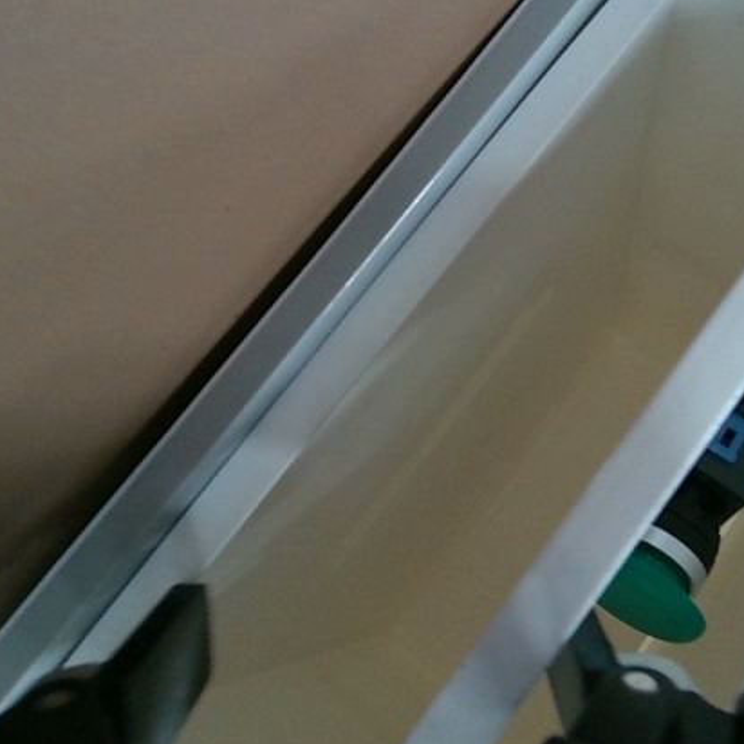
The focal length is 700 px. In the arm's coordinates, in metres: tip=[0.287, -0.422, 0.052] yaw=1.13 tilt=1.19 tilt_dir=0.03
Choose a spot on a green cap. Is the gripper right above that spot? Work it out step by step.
Green cap: at (647, 595)
Where the gripper would land: (293, 525)
Error right in the image ≈ 0.049 m
Error up in the image ≈ -0.019 m
Image right, in the arm's axes = (cos(yaw), sin(yaw)) = (cos(1.13), sin(1.13)) = (0.427, 0.904)
Image up, in the arm's axes = (-sin(yaw), cos(yaw)) = (-0.904, 0.427)
Move = error right × image right + error up × image up = 0.049 × (0.427, 0.904) + (-0.019) × (-0.904, 0.427) = (0.038, 0.036) m
Goal = tip + move = (0.287, -0.422) + (0.038, 0.036) = (0.325, -0.386) m
Length of the move = √(0.038² + 0.036²) = 0.052 m
Lined up (within 0.02 m)? 0.052 ≥ 0.02, so no
